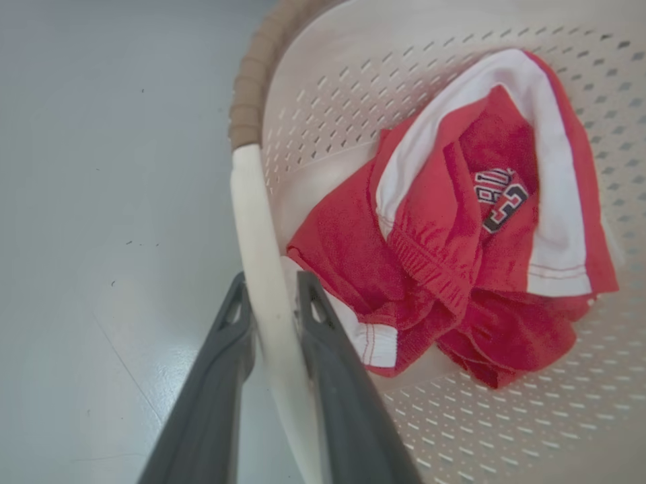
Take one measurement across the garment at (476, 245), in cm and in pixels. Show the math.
Real size ≈ 17.0 cm
Endpoints: (394, 127), (557, 359)
Apparent size = √((557 − 394)² + (359 − 127)²) = 284 px
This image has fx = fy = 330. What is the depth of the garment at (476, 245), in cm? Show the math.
Distance from the camera = focal length × real size / apparent size = 330 × 17.0 / 284 = 19.8 cm
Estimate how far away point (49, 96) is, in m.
0.25
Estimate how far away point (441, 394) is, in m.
0.21
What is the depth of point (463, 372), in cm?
21.8
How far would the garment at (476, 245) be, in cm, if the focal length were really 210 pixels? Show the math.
Distance from the camera = focal length × real size / apparent size = 210 × 17.0 / 284 = 12.6 cm
